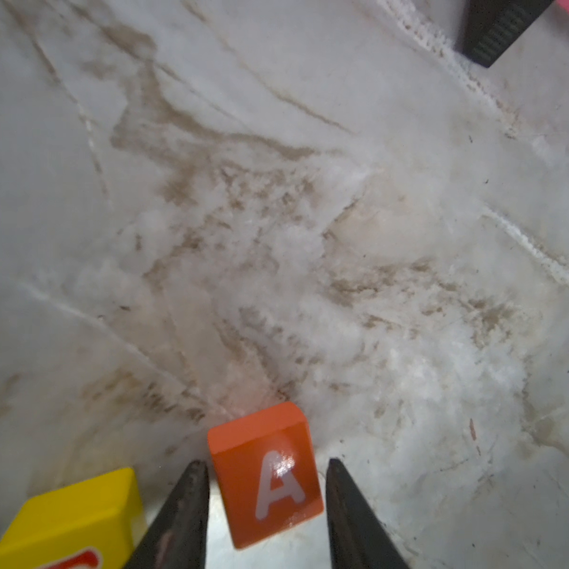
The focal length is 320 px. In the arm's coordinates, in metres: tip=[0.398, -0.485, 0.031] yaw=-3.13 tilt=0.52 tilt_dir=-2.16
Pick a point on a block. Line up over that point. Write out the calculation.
Block: at (264, 482)
Spot straight below the gripper: (270, 476)
Offset right in the image ~ -0.004 m
Offset up in the image ~ 0.003 m
Image right, in the arm's axes = (cos(yaw), sin(yaw)) = (cos(-3.13), sin(-3.13)) = (-1.000, -0.012)
Image up, in the arm's axes = (-sin(yaw), cos(yaw)) = (0.012, -1.000)
Move = offset right * image right + offset up * image up = -0.004 * (-1.000, -0.012) + 0.003 * (0.012, -1.000) = (0.004, -0.003) m
New position = tip + move = (0.398, -0.485) + (0.004, -0.003) = (0.402, -0.488) m
Length of the move = sqrt(0.004**2 + (-0.003)**2) = 0.005 m
Lined up before the move (within 0.02 m)? 0.005 < 0.02, so yes
